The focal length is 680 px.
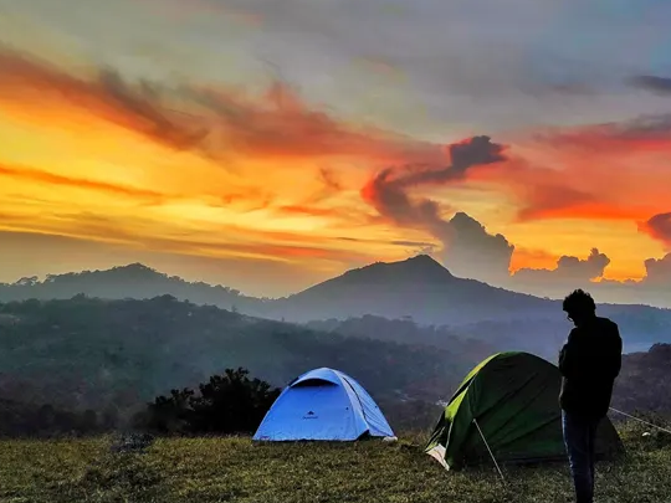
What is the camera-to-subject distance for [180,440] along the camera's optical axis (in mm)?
17481

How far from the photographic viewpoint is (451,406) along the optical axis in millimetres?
13267

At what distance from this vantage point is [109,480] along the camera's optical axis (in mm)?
12517

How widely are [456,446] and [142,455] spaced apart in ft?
22.5

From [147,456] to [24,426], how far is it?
135 ft

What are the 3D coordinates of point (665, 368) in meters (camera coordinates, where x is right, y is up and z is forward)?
(34.96, -12.40, 70.19)

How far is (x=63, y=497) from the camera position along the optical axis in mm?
11786

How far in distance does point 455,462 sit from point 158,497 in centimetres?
504

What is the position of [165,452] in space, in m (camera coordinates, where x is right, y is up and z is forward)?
(-3.64, -4.35, 15.15)

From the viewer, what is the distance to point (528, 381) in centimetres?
1272

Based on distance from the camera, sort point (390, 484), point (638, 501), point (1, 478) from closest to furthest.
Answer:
point (638, 501) → point (390, 484) → point (1, 478)

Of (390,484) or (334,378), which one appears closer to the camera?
(390,484)

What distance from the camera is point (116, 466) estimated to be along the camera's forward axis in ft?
43.8

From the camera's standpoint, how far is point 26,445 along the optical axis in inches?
710

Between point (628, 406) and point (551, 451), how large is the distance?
37.5 metres

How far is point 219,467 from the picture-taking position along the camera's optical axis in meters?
13.4

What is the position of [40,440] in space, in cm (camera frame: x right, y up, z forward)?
(-817, -525, 1972)

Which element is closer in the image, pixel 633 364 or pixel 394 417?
pixel 394 417

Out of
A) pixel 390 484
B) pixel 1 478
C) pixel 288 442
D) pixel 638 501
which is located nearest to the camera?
pixel 638 501

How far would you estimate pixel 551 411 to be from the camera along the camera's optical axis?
12.4 m

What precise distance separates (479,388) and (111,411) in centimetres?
6589

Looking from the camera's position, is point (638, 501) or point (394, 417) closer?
point (638, 501)

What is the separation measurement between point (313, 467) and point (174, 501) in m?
2.84
